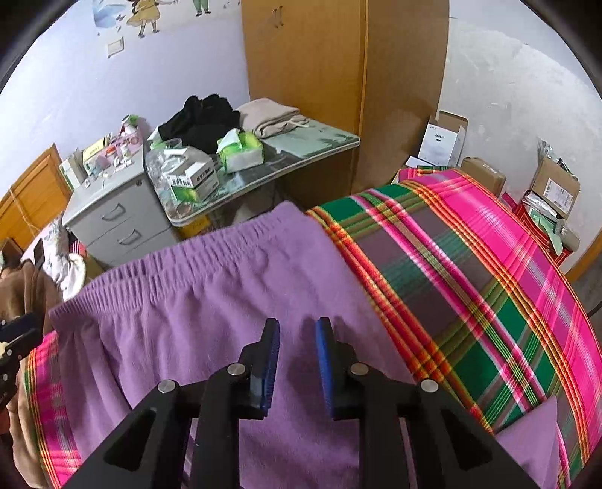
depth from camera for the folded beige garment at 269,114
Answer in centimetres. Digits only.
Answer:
64.5
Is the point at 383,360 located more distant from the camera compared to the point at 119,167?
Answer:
No
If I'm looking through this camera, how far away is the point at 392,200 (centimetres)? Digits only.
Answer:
23.5
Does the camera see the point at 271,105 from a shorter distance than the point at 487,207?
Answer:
No
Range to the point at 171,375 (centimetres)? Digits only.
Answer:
12.3
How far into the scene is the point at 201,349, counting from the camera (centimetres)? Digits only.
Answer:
13.5
